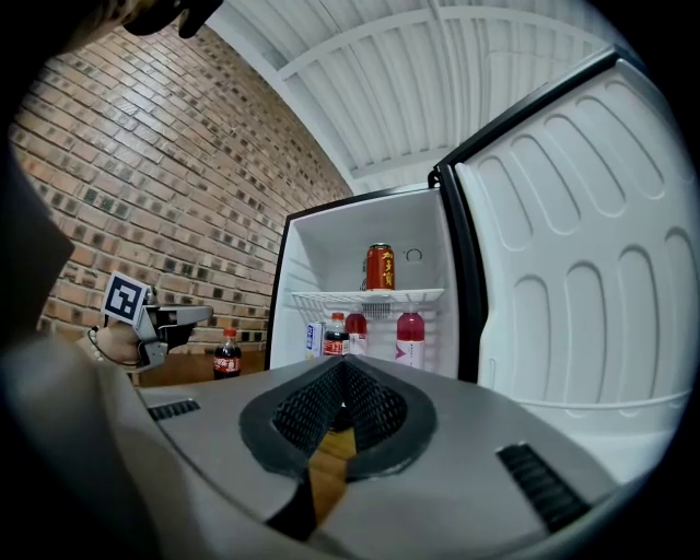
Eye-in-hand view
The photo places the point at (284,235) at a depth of 43 cm.
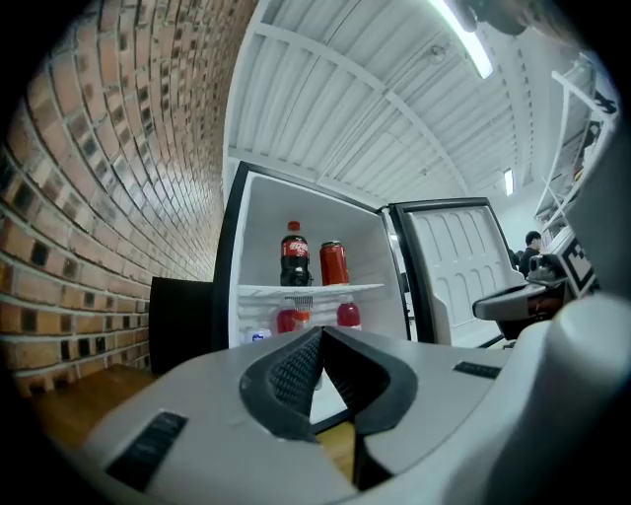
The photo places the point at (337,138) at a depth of 157 cm.
